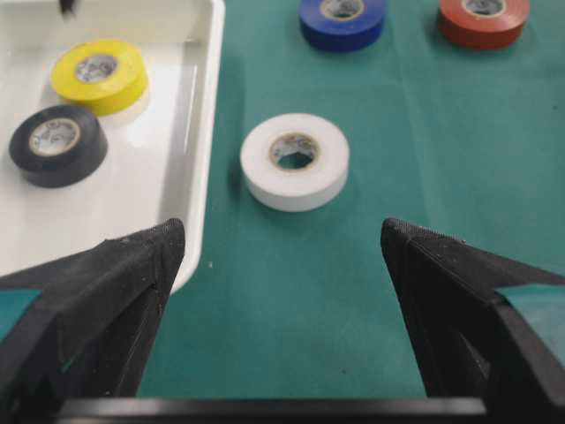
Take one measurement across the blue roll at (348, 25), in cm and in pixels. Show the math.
Real span ≈ 6.9 cm
Edges: (301, 25), (383, 25)
Span in pixels = 383 - 301 = 82 px
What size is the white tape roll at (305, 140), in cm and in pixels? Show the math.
Real span ≈ 7.4 cm
Edges: (241, 162), (348, 162)
Span in pixels = 348 - 241 = 107 px
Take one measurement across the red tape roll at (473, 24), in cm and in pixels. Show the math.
Real span ≈ 6.8 cm
Edges: (438, 24), (523, 24)
Span in pixels = 523 - 438 = 85 px
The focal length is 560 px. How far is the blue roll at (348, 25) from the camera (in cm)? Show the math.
Depth = focal length * real span / span in pixels = 560 * 6.9 / 82 = 47.1 cm
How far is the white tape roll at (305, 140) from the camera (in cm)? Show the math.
Depth = focal length * real span / span in pixels = 560 * 7.4 / 107 = 38.7 cm
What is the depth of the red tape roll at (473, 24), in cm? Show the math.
Depth = focal length * real span / span in pixels = 560 * 6.8 / 85 = 44.8 cm
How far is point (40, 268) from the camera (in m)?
0.114
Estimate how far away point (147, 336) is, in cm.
13.7
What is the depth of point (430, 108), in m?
0.435
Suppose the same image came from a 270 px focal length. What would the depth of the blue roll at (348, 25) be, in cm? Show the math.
Depth = focal length * real span / span in pixels = 270 * 6.9 / 82 = 22.7 cm
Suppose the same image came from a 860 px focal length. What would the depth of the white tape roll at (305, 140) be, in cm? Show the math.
Depth = focal length * real span / span in pixels = 860 * 7.4 / 107 = 59.5 cm
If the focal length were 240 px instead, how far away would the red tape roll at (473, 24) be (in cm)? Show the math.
Depth = focal length * real span / span in pixels = 240 * 6.8 / 85 = 19.2 cm
